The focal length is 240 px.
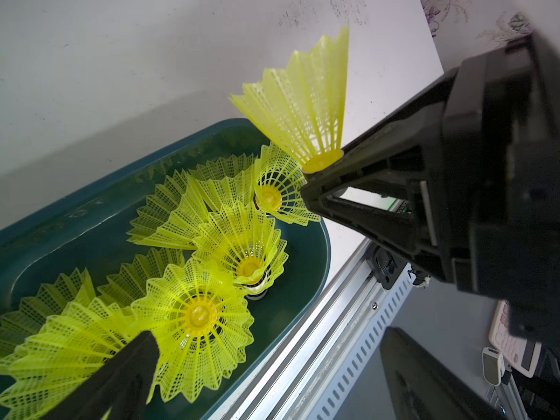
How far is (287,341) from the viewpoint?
27.8 centimetres

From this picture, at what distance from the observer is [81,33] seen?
177 mm

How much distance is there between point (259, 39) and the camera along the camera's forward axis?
25.4cm

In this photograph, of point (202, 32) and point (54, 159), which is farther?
point (202, 32)

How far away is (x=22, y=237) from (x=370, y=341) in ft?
1.270

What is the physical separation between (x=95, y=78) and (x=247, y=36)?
0.150 meters

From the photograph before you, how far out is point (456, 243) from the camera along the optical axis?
0.093 metres

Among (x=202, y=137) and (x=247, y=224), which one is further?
(x=247, y=224)

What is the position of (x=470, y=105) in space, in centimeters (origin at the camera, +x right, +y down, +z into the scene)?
(6.4, -3.3, 8.1)

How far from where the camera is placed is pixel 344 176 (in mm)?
125

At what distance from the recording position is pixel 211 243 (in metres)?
0.185

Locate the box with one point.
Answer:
(49,225)

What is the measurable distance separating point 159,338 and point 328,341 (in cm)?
22.8

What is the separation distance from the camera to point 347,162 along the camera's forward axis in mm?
118

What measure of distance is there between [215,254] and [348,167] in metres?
0.122

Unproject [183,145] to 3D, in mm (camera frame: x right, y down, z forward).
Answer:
(-65, -41, 155)

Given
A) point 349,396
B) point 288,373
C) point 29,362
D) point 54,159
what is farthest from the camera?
point 349,396

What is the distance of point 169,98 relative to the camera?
20.9cm
